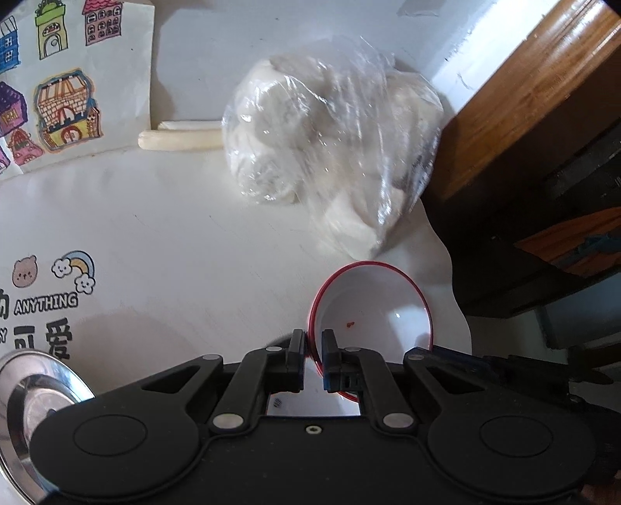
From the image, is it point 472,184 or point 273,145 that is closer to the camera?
point 273,145

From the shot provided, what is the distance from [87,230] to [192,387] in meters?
0.256

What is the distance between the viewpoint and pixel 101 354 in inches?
7.69

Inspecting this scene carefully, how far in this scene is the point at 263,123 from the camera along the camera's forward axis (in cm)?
20.4

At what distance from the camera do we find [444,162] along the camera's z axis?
1.119 feet

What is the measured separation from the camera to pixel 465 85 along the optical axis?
27.3cm

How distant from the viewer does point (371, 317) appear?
19.3 cm

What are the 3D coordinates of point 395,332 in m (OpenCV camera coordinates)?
(0.056, 0.045, 0.190)

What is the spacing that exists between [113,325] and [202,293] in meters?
0.091

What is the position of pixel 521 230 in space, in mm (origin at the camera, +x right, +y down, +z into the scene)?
(452, -78, 512)

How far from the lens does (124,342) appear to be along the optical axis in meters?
0.207

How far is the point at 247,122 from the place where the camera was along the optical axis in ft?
0.684

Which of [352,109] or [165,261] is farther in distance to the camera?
[165,261]

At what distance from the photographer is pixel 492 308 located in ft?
3.566

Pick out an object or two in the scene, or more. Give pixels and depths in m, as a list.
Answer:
- table [194, 241]: 0.261 m
- dark wooden furniture [524, 97]: 0.210 m

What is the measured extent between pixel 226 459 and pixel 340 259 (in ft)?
0.873

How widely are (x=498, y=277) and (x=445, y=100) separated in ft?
2.168
